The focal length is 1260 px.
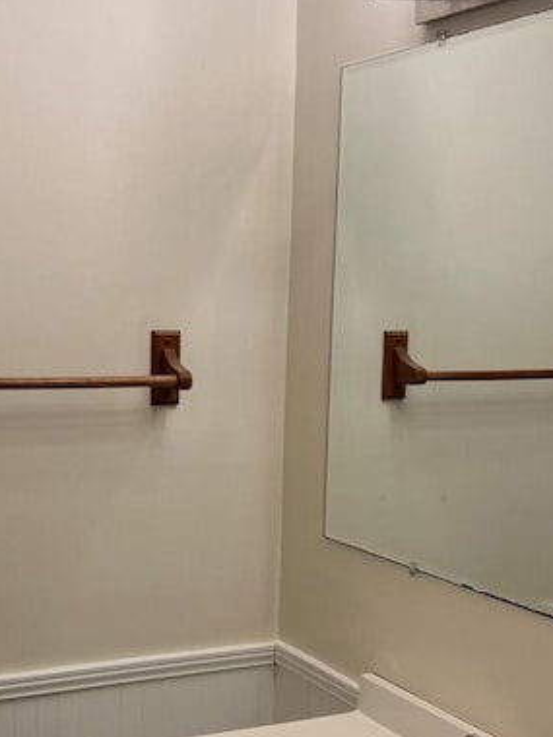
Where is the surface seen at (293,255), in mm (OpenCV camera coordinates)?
(29, -195, 2227)

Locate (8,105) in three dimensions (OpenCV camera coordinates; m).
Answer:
(-0.41, -0.40, 1.97)

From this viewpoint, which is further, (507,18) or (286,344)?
(286,344)

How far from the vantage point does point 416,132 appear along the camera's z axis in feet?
6.34

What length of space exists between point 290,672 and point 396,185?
0.87 metres

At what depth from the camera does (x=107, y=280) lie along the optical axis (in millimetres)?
2067

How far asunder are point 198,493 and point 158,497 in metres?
0.08

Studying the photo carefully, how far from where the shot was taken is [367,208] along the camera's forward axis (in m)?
2.04

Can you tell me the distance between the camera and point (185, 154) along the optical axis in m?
2.13

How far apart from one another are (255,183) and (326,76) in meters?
0.21

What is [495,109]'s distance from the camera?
70.4 inches

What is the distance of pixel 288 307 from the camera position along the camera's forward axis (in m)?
2.23

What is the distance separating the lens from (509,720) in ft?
5.61

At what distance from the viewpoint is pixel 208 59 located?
214 cm

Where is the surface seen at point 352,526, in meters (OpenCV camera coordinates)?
(0.12, 0.26, 2.05)

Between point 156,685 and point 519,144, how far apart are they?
3.57 feet

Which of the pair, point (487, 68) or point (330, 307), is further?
point (330, 307)

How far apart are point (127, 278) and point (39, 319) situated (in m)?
0.16

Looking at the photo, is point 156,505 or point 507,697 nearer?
point 507,697

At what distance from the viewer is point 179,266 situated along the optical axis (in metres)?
2.13

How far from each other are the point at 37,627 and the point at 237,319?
0.63m
